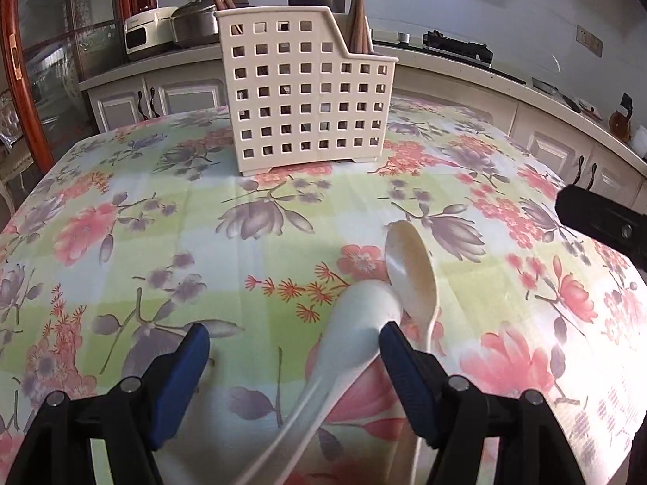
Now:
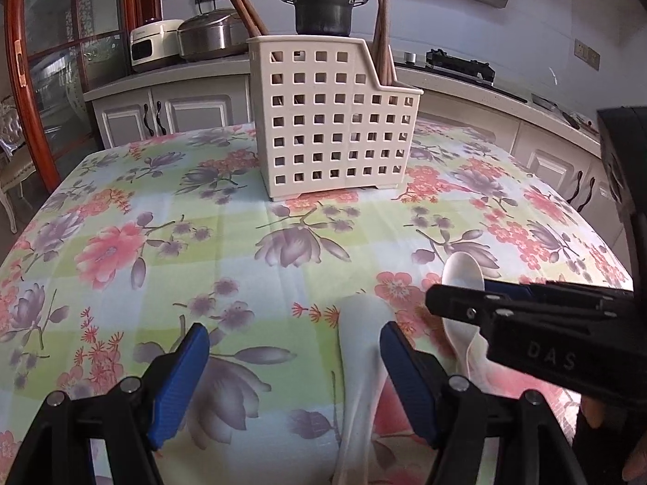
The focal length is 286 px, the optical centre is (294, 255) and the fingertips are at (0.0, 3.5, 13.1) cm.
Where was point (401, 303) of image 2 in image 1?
[364, 277]
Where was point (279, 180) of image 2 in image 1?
[247, 154]
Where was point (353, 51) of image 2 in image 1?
[317, 19]
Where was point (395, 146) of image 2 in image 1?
[370, 117]
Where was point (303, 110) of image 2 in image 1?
[267, 82]
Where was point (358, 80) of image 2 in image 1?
[325, 48]
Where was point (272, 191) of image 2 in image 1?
[241, 166]
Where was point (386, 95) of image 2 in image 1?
[357, 63]
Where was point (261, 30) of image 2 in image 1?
[230, 7]
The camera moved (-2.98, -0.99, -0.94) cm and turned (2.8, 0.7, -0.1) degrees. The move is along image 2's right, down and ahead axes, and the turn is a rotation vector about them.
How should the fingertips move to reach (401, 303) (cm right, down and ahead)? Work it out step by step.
In image 1: (364, 277)
Lens distortion: too large to triangulate
Depth by eye ≈ 17.7 cm
Right of the camera ≈ 7.0 cm
Down from the camera ≈ 3.2 cm
Offset = (right, down, depth) − fingertips = (7.0, 3.2, 17.7) − (0.0, 3.5, 13.1) = (7.0, -0.3, 4.6) cm
Between the fingers? no
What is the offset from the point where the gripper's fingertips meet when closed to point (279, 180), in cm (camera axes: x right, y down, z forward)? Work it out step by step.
In image 1: (247, 154)
Lens distortion: small
Without the rotation = (247, 154) rotated by (-2.8, -0.7, 0.1) degrees = (244, 169)
Parallax in x = 244 − 279 = -35 px
Pixels from centre = 244 − 294 = -50 px
Depth = (focal length × move right − pixels from centre × move ahead) ÷ parallax = (286 × (-2.98) − (-50) × (-0.94)) ÷ (-35) = (-852.28 − 47) ÷ (-35) = -899.28 ÷ (-35) = 25.7 cm
Right of the camera = (x − centre x) × depth ÷ focal length = (279 − 294) × 25.7 ÷ 286 = -1.3 cm
Down from the camera = (y − centre y) × depth ÷ focal length = (180 − 255) × 25.7 ÷ 286 = -6.7 cm
Offset = (right, down, depth) − fingertips = (-1.3, -6.7, 25.7) − (0.0, 3.5, 13.1) = (-1.3, -10.2, 12.6) cm
Between the fingers? no
